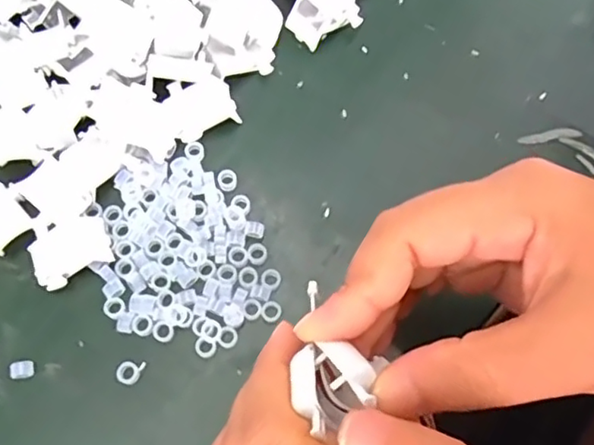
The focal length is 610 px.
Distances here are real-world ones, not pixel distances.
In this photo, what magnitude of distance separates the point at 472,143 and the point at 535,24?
83 mm

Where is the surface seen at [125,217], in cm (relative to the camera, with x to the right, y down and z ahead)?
(-7.7, -0.2, 27.3)

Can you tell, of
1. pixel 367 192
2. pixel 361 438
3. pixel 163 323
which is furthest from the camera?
pixel 367 192

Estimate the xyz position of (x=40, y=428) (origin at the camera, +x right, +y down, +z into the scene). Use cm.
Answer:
(-10.5, 8.4, 24.6)

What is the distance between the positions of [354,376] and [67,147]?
17.8cm

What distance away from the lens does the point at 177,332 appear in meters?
0.26

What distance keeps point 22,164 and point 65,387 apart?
104mm

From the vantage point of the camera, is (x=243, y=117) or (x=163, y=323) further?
(x=243, y=117)

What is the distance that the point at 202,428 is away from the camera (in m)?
0.25

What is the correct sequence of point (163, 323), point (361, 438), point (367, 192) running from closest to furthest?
point (361, 438)
point (163, 323)
point (367, 192)

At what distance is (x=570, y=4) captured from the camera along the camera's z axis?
32.5cm

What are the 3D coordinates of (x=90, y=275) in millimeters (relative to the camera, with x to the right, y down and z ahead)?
(-90, 23, 265)

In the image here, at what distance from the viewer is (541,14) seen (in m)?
0.33

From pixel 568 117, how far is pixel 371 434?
0.691ft

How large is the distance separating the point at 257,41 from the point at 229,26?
0.01 m

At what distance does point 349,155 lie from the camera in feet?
0.96

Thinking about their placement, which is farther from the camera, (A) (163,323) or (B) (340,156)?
(B) (340,156)

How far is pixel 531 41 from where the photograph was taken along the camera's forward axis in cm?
32.1

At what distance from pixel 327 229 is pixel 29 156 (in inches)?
5.57

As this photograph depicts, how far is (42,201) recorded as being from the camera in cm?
26.8

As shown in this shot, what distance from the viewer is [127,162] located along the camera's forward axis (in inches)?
10.90

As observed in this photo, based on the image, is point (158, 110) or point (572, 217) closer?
point (572, 217)

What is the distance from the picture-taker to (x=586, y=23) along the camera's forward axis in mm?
322
